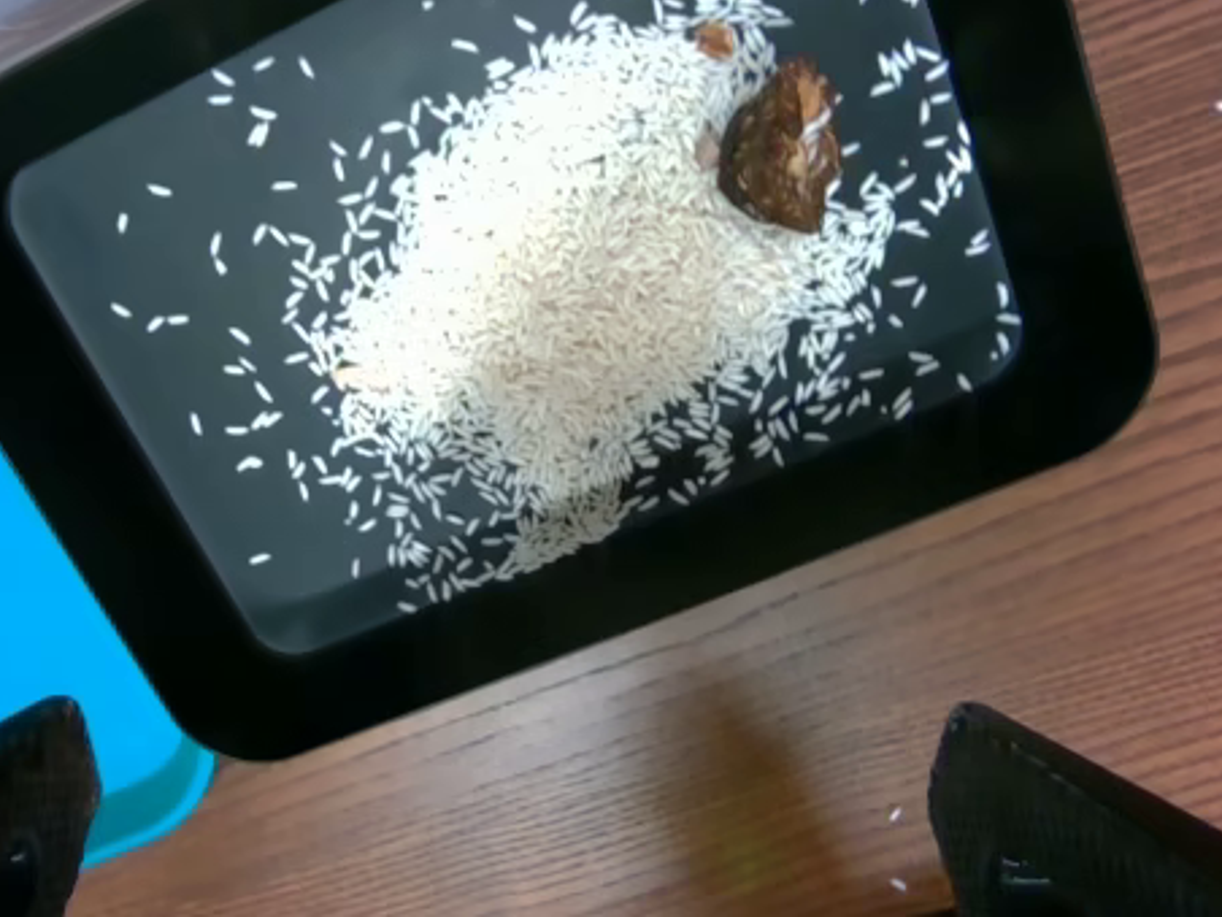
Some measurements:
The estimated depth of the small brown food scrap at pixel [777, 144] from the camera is 8.0 in.
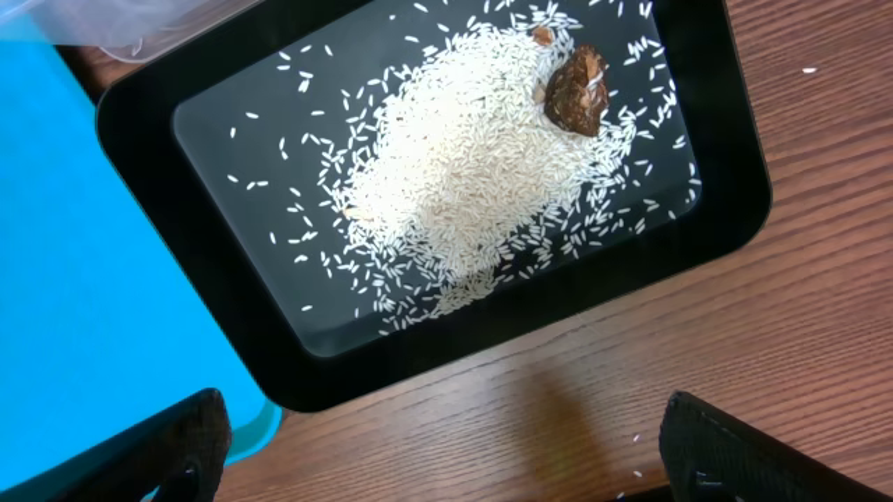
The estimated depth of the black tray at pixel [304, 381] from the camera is 10.4 in.
